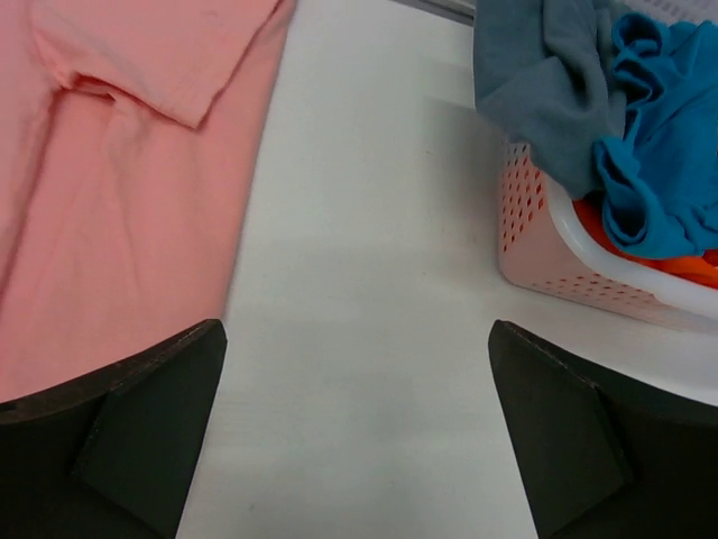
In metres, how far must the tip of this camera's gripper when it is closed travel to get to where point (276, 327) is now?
0.12

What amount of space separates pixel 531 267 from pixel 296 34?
0.834 ft

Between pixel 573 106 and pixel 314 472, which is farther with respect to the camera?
pixel 314 472

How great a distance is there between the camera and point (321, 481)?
0.760 ft

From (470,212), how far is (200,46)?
225 mm

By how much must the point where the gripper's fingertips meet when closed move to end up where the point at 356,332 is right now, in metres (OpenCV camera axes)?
(0.001, 0.019, 0.121)

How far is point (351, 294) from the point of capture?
0.916 feet

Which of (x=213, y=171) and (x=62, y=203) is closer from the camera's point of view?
(x=62, y=203)

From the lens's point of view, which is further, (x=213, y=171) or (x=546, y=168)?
(x=213, y=171)

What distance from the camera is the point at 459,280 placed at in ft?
1.02

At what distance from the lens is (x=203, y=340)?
0.428ft

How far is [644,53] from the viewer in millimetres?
260

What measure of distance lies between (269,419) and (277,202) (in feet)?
0.44

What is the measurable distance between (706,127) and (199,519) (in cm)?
39.2

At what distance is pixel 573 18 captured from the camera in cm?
24.7

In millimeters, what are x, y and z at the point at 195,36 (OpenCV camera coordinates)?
(-110, -159, 301)

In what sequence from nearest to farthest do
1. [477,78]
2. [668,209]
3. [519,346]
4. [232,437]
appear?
[519,346] → [232,437] → [477,78] → [668,209]

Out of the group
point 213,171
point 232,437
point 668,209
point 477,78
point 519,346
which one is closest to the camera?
point 519,346

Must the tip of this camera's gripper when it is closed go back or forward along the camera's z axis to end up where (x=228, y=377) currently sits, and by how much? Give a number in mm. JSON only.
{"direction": "forward", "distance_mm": 88}

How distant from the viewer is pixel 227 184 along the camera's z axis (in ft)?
0.89

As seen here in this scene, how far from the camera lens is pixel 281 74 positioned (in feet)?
1.08

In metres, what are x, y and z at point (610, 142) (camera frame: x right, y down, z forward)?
(0.107, -0.053, 0.183)

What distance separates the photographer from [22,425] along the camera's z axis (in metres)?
0.06

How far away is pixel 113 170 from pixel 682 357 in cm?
43.2

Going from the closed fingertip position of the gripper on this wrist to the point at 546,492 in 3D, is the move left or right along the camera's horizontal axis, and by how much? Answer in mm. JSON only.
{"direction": "right", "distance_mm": 45}

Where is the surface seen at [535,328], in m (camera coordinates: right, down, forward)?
(0.129, 0.043, 0.314)

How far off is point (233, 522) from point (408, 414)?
0.11 meters
